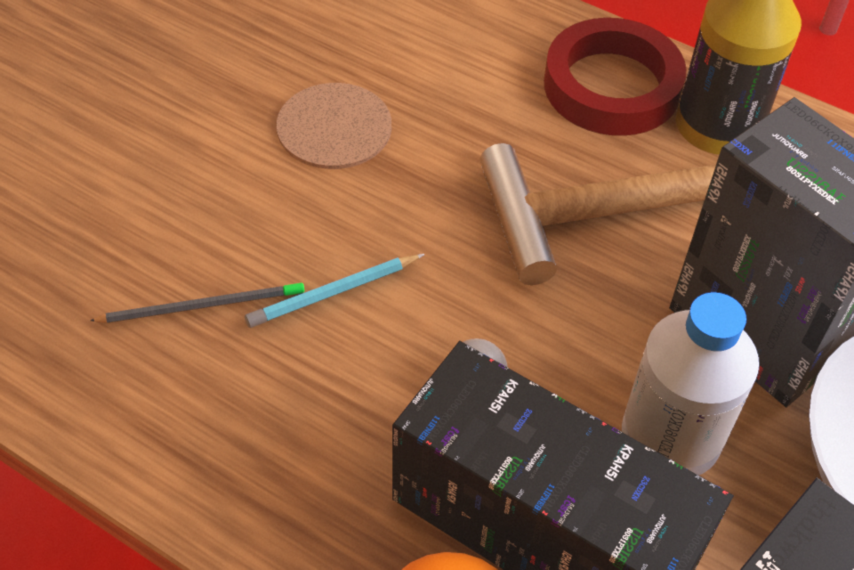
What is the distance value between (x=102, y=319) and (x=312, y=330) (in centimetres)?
13.9

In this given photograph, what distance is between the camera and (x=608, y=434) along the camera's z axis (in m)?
0.624

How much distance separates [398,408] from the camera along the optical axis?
0.736 metres

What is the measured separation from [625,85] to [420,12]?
0.183 metres

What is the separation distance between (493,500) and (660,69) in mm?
436

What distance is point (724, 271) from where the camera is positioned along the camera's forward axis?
719 mm

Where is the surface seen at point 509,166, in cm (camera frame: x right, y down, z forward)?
(5.9, -8.5, 82.8)

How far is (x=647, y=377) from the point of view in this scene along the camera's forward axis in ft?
2.170

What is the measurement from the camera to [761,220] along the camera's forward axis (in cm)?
66.8

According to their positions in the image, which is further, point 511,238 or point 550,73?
point 550,73

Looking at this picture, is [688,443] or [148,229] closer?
[688,443]

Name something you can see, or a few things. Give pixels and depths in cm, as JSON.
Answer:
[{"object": "box", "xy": [543, 477], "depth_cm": 60.7}]

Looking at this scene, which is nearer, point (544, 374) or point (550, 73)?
point (544, 374)

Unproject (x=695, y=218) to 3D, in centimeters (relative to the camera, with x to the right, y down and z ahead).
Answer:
(19.4, -4.8, 83.7)

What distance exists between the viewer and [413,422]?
62.5 centimetres

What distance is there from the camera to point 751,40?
0.790 meters

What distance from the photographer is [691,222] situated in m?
0.835

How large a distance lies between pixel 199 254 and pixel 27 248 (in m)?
0.120
